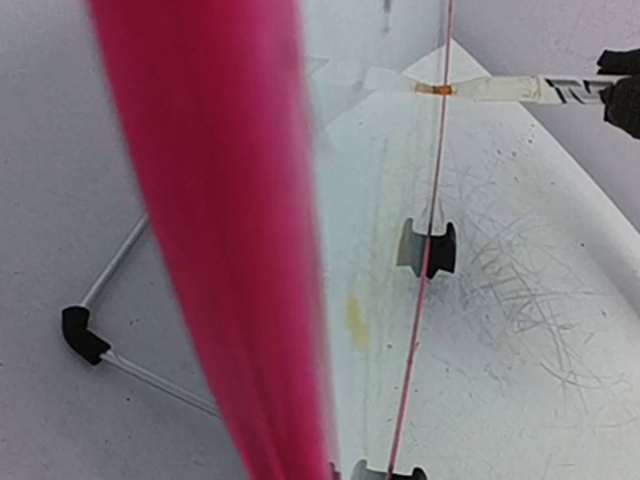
Query: The spot at pixel x=101, y=141: more than 120 mm from the lens or not?
A) Yes
B) No
Result: A) Yes
Query: The spot at pixel x=21, y=76: more than 200 mm from the lens or not?
A) Yes
B) No
Result: A) Yes
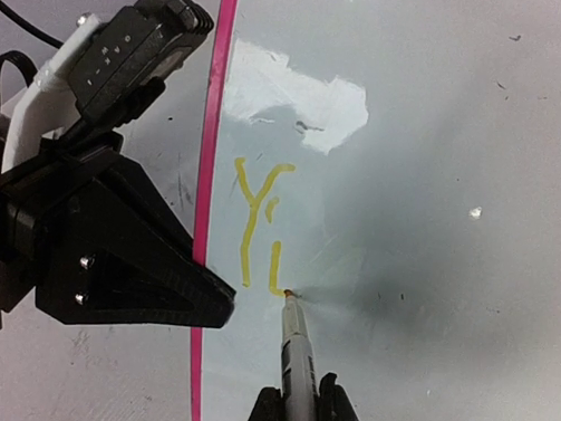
Query: The spot at pixel x=368, y=99: more than 300 mm from the lens or not?
A) Yes
B) No
Result: B) No
Query: The spot at pixel x=311, y=94: more than 200 mm from the lens or not?
A) No
B) Yes
Result: A) No
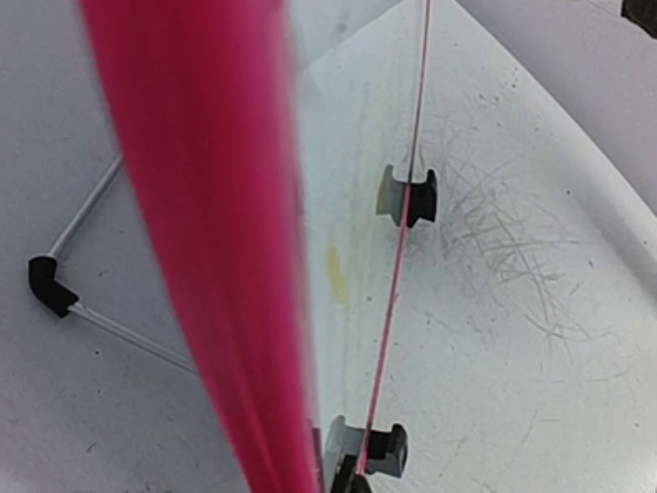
Query: The spot at pixel x=495, y=42: more than 1000 mm from the lens or not?
A) Yes
B) No
Result: B) No
Query: The spot at pixel x=608, y=131: more than 450 mm from the lens or not?
A) Yes
B) No
Result: A) Yes
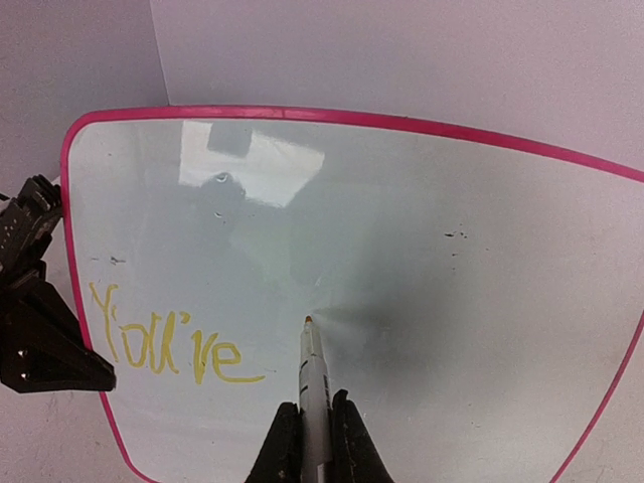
Query: The spot at pixel x=436, y=353: more than 100 mm from the lens or not?
A) Yes
B) No
Result: A) Yes
Query: The spot at pixel x=526, y=75: more than 800 mm from the lens or not?
A) Yes
B) No
Result: B) No
